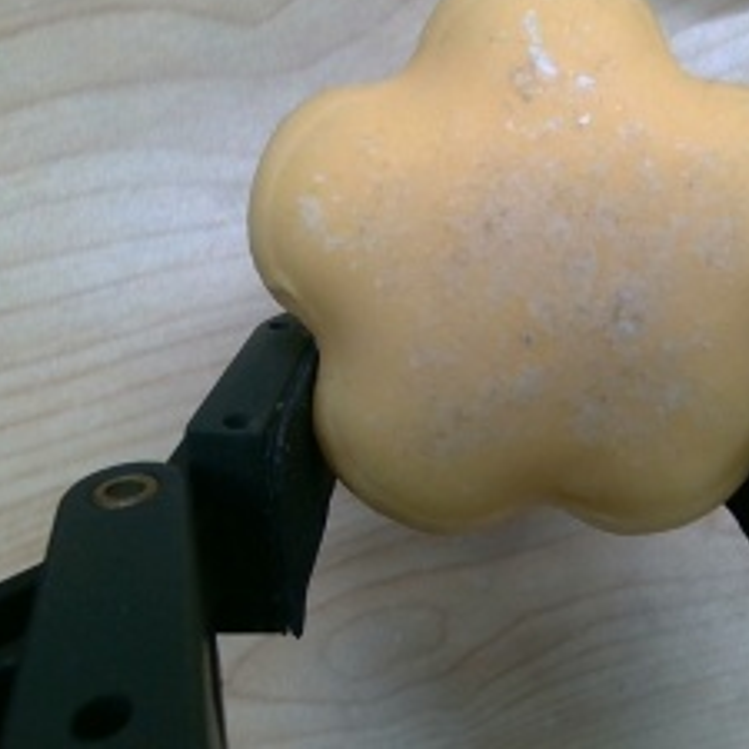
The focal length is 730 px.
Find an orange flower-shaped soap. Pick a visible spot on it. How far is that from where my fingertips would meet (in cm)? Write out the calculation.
Where the fingertips would meet: pixel (511, 397), depth: about 11.4 cm
Orange flower-shaped soap: pixel (544, 211), depth: about 7.3 cm
Ahead = object depth - fingertip depth = 7.3 - 11.4 = -4.1 cm
Right of the fingertips: about 0.0 cm
Down from the fingertips: about -2.2 cm
Distance = sqrt(ahead^2 + right^2 + down^2) = sqrt((-4.1)^2 + 0.0^2 + (-2.2)^2) = 4.7 cm
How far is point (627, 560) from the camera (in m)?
0.138
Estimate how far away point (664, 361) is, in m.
0.077
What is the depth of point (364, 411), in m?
0.078
